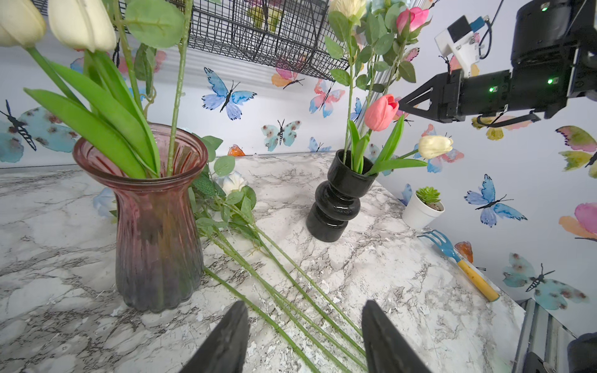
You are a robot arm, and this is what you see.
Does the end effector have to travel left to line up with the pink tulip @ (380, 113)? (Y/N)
N
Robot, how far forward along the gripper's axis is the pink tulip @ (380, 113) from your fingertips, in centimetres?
21.3 centimetres
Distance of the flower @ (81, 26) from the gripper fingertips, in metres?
0.207 metres
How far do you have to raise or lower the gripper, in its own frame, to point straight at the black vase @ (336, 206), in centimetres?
down 13.4 centimetres
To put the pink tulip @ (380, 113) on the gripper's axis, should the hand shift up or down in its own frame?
up
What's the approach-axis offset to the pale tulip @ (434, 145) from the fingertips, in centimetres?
23.8 centimetres
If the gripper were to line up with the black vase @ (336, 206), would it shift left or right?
right
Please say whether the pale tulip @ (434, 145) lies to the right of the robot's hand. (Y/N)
Y
